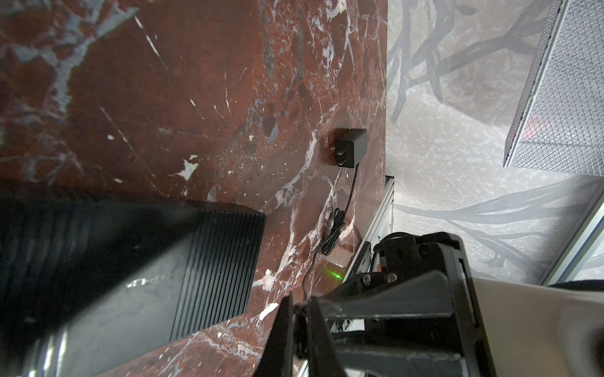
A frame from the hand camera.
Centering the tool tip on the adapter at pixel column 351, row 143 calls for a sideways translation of 6.5 centimetres right.
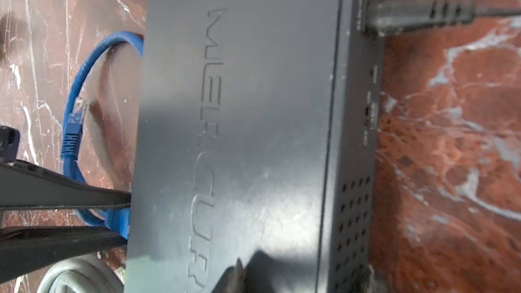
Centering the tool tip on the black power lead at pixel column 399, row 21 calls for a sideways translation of 2.7 centimetres right.
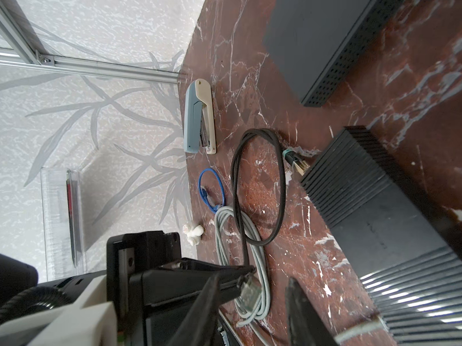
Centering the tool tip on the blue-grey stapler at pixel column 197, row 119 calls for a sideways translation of 10.8 centimetres left.
